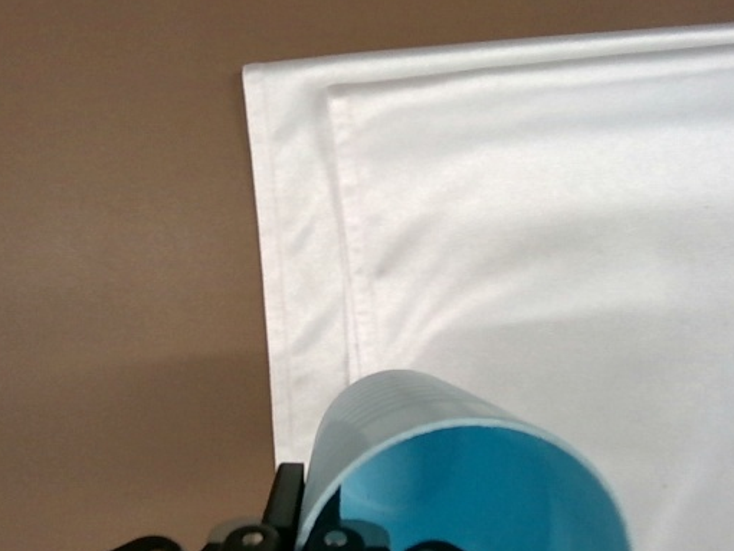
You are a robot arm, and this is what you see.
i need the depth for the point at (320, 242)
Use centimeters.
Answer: 30 cm.
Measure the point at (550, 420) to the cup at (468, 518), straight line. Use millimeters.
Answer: 140 mm.
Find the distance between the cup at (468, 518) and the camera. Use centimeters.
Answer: 19 cm.
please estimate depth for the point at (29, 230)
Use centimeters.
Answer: 30 cm.
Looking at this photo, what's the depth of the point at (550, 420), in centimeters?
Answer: 31 cm.
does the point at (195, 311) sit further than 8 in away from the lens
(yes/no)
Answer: Yes.
